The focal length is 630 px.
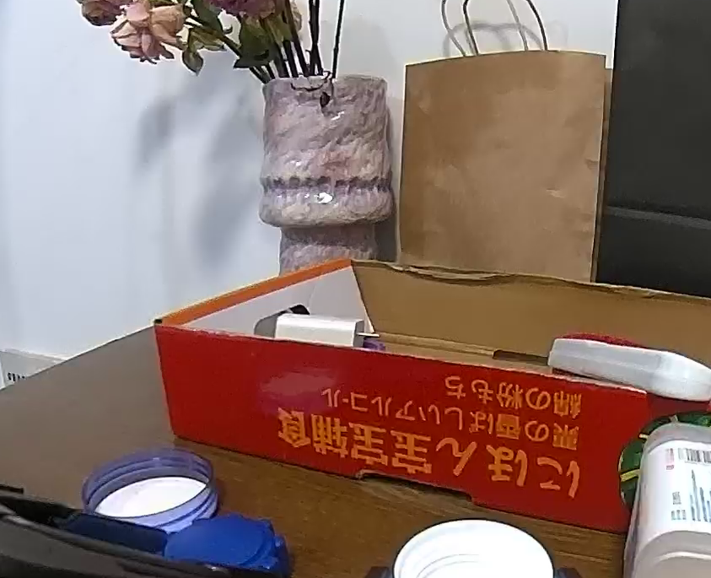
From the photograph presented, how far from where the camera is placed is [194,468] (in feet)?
0.989

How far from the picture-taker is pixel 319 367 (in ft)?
0.957

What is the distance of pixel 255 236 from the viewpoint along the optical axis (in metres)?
0.791

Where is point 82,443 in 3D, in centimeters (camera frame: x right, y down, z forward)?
(-17.6, 8.7, 36.2)

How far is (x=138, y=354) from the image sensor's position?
21.16 inches

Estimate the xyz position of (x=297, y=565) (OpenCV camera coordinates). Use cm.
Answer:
(-2.6, 10.9, 23.4)

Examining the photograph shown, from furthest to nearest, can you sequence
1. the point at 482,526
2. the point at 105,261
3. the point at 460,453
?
the point at 105,261
the point at 460,453
the point at 482,526

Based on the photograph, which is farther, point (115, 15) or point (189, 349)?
point (115, 15)

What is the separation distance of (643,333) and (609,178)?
127 millimetres

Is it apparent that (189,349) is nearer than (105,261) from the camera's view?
Yes

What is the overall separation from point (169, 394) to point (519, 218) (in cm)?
33.2

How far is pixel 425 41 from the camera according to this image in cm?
63.3

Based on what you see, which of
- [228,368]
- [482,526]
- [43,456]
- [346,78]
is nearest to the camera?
[482,526]

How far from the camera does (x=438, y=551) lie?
5.53 inches

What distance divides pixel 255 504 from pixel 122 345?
34.5 cm

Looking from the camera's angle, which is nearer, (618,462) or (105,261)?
(618,462)

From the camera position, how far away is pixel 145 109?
0.857 meters

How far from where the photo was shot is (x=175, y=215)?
861 millimetres

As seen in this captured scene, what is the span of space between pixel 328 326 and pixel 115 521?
20.3cm

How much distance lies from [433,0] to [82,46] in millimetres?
610

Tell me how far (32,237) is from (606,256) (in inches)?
39.60

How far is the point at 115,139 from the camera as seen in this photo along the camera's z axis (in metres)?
0.901

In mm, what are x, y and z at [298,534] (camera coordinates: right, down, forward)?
(-27, 104, 256)
